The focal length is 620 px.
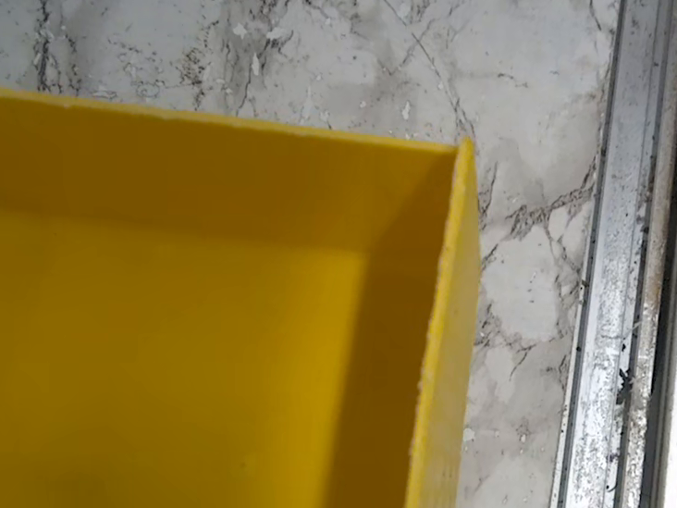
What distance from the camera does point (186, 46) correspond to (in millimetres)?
412

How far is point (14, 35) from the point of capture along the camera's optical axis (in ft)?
1.44

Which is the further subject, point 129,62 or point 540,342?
point 129,62

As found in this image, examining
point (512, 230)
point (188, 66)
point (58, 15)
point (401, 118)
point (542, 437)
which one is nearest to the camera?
point (542, 437)

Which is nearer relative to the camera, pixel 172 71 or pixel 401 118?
pixel 401 118

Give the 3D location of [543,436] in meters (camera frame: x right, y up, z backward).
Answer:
(0.098, -0.083, -0.290)

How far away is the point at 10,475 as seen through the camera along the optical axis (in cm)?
21.1

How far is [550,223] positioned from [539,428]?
10.4cm

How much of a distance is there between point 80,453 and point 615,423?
0.22 metres

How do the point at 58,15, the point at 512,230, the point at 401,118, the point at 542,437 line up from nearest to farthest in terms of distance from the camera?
the point at 542,437 < the point at 512,230 < the point at 401,118 < the point at 58,15

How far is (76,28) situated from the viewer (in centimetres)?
43.2

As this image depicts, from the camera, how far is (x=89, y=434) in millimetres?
209

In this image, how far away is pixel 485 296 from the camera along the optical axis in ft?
1.05

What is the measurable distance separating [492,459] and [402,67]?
0.21 meters

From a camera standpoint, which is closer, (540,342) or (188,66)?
(540,342)

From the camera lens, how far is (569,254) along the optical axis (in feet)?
1.04

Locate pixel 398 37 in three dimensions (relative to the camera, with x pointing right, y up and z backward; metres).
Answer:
(0.037, 0.112, -0.382)

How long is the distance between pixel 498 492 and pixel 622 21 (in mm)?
260

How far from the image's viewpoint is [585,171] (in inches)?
12.93

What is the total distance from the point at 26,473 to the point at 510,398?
190mm

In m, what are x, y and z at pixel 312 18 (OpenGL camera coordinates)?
(-0.008, 0.120, -0.398)

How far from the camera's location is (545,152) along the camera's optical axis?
338mm

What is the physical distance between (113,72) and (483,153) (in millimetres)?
204
